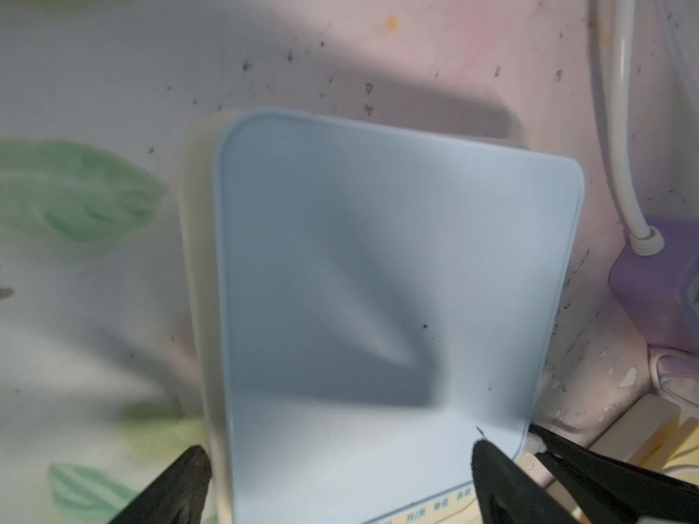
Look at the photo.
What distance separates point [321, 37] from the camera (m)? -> The camera is 0.096 metres from point [321, 37].
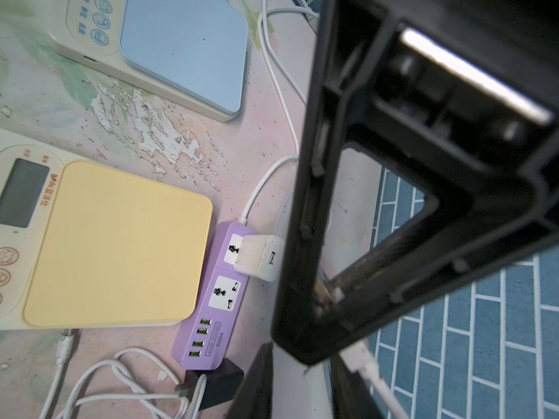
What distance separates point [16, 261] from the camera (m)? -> The camera is 0.193 metres from point [16, 261].
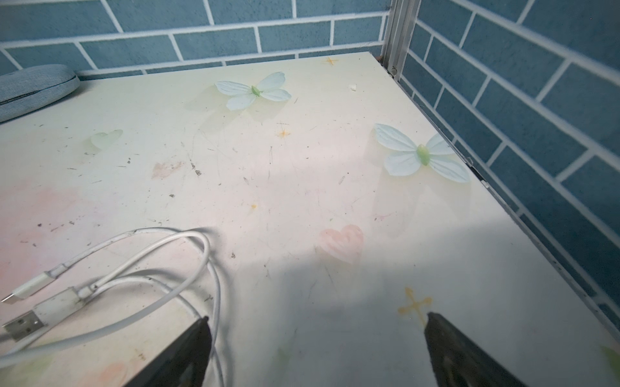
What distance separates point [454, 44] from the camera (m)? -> The camera is 0.299 metres from point [454, 44].
